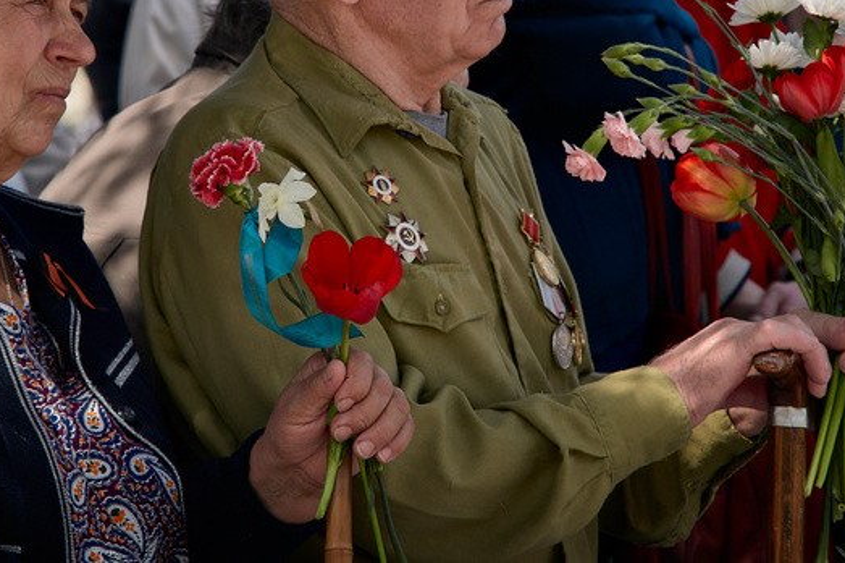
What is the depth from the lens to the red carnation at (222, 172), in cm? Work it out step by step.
Edges: (190, 170), (259, 169)
Actual size parallel to the image plane ~ 9.0 cm
Size in the image = sqrt((259 - 190)**2 + (170 - 169)**2) = 69 px
Focal length ~ 3680 px
Distance from the camera = focal length * actual size / size in the image = 3680 * 9.0 / 69 = 480.0 cm
